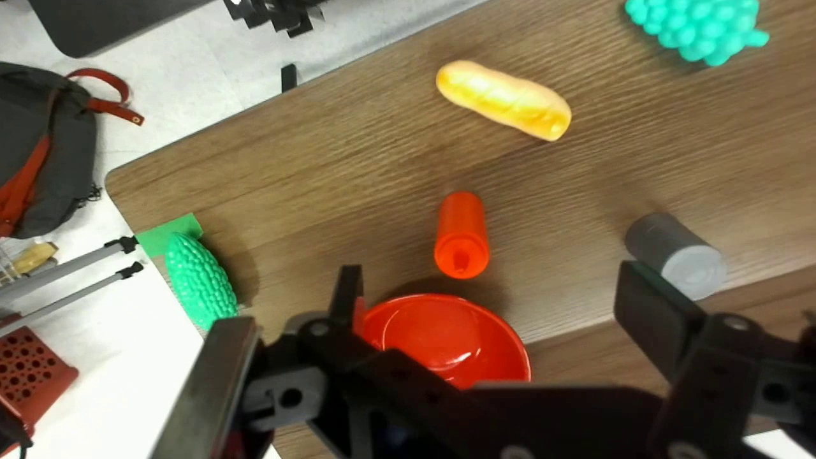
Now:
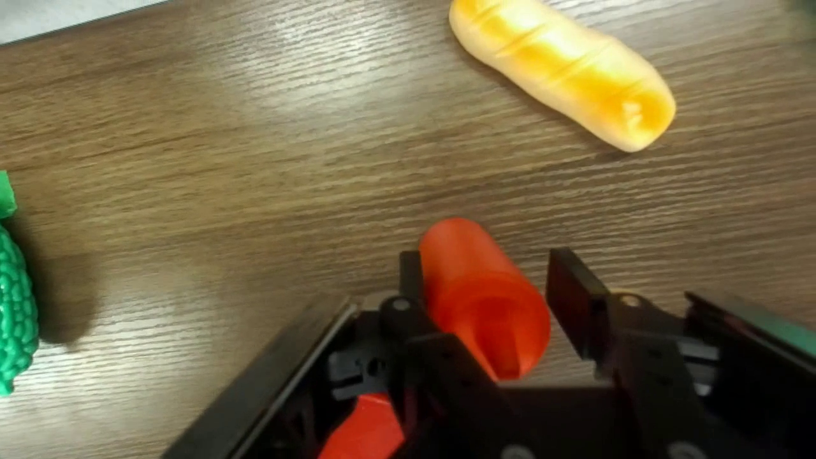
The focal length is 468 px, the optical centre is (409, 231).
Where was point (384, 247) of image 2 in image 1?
[421, 215]
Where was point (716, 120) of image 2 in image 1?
[599, 111]
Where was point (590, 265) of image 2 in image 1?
[541, 203]
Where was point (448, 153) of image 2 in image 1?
[449, 156]
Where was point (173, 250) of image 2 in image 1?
[301, 239]
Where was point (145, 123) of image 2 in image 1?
[269, 171]
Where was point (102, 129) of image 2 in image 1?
[244, 179]
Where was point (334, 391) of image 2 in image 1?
on the gripper
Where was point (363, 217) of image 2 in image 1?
[407, 200]
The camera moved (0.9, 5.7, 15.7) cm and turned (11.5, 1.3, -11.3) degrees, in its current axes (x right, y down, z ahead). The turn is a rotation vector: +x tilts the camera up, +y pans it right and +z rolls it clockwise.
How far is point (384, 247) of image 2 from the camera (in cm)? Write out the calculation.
In image 1: (421, 215)
Lens distortion: small
With the camera's turn undone = (421, 215) rotated by (-11.5, -1.3, 11.3) degrees = (404, 311)
Parallax in y = 311 − 247 = 64 px
Pixels from centre = 311 − 231 = 80 px
Depth = (focal length × move down − pixels from centre × move ahead) ÷ parallax = (468 × 5.7 − 80 × 15.7) ÷ 64 = (2667.6 − 1256) ÷ 64 = 1411.6 ÷ 64 = 22.1 cm
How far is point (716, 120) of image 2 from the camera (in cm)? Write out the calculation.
In image 1: (599, 111)
Lens distortion: small
With the camera's turn undone = (599, 111) rotated by (-11.5, -1.3, 11.3) degrees = (593, 244)
Parallax in y = 244 − 120 = 124 px
Pixels from centre = 244 − 231 = 13 px
Depth = (focal length × move down − pixels from centre × move ahead) ÷ parallax = (468 × 5.7 − 13 × 15.7) ÷ 124 = (2667.6 − 204.1) ÷ 124 = 2463.5 ÷ 124 = 19.9 cm
